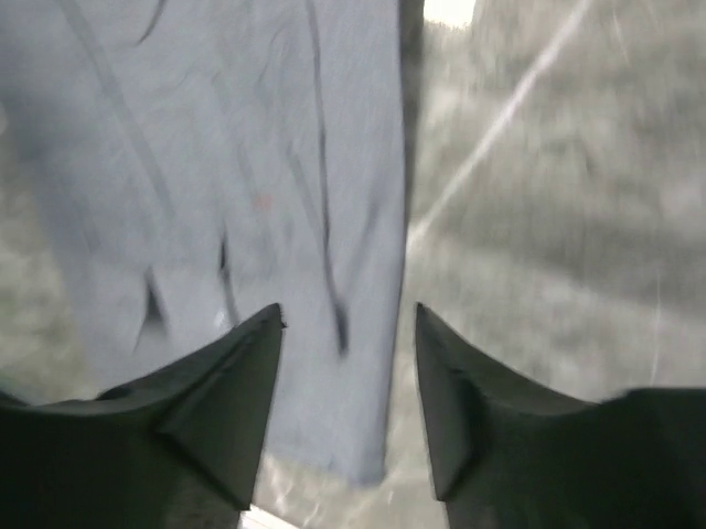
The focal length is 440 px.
please estimate depth for the point at x=563, y=224
That's 17.1cm.
what depth is the point at x=444, y=184 at
I'd estimate 18.2cm.
Tell me the distance from the camera to the point at x=480, y=460.
That's 6.6cm.
Say which is nearer to the lens: the point at x=618, y=175 or the point at x=396, y=402.
Going with the point at x=618, y=175.
